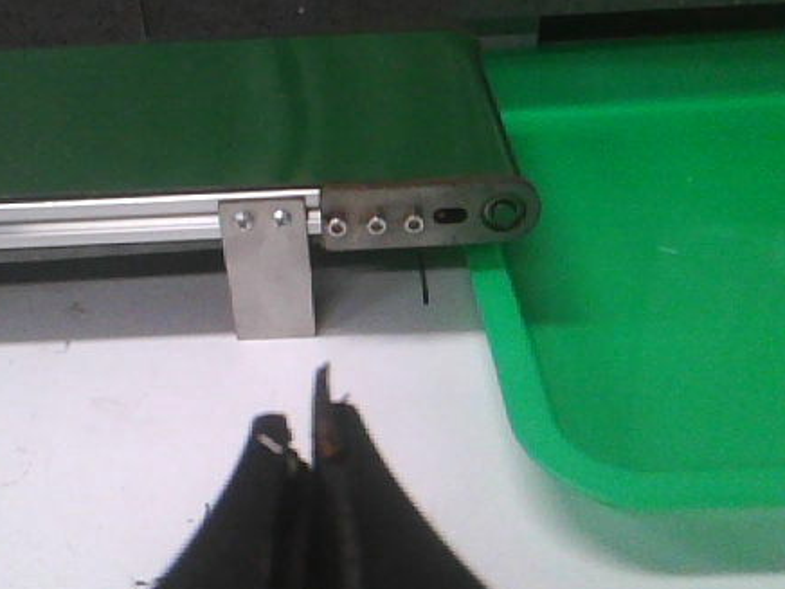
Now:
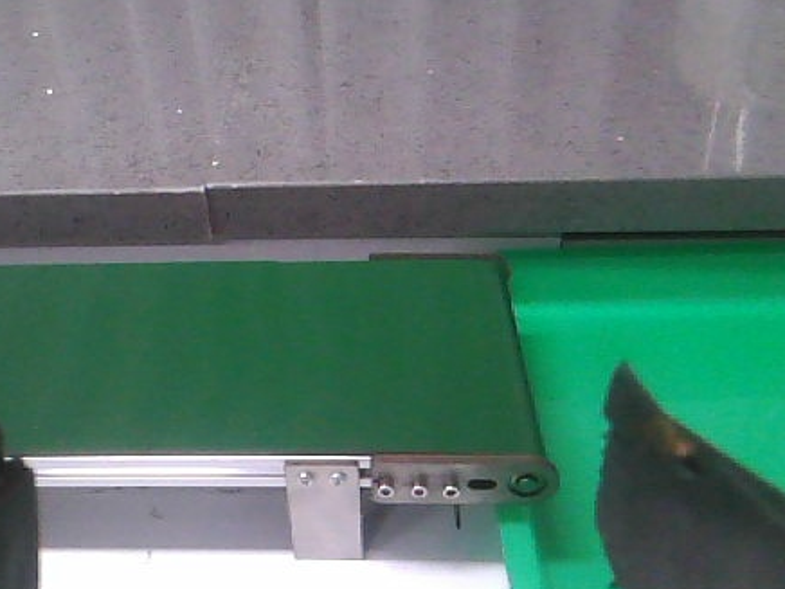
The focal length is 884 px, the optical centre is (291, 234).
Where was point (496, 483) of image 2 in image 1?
[466, 213]
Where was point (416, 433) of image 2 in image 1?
[374, 167]
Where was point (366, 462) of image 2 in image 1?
[314, 196]
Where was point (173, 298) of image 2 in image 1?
[96, 74]
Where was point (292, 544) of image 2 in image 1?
[234, 322]
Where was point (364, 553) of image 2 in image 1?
[317, 329]
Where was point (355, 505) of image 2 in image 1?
[304, 258]
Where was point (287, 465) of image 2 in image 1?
[221, 205]
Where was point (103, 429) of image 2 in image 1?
[4, 182]
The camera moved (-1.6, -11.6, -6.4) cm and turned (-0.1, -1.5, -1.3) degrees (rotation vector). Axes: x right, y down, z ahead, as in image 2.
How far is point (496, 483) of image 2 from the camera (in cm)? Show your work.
Same point in image 1: (466, 213)
Lens distortion: small
With the camera's turn undone = (466, 213) rotated by (0.1, 1.5, 1.3) degrees = (491, 216)
Parallax in y = 216 - 483 = -267 px
Pixels from centre = 216 - 234 = -18 px
Depth = (focal length * move down - pixels from centre * move ahead) / parallax = (884 * (-11.6) - (-18) * (-6.4)) / (-267) = (-10254.4 - 115.2) / (-267) = -10369.6 / (-267) = 38.8 cm
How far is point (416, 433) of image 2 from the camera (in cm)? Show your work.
Same point in image 1: (374, 167)
Lens distortion: small
With the camera's turn undone = (374, 167) rotated by (0.1, 1.5, 1.3) degrees = (399, 167)
Parallax in y = 167 - 433 = -266 px
Pixels from centre = 167 - 234 = -67 px
Depth = (focal length * move down - pixels from centre * move ahead) / parallax = (884 * (-11.6) - (-67) * (-6.4)) / (-266) = (-10254.4 - 428.8) / (-266) = -10683.2 / (-266) = 40.2 cm
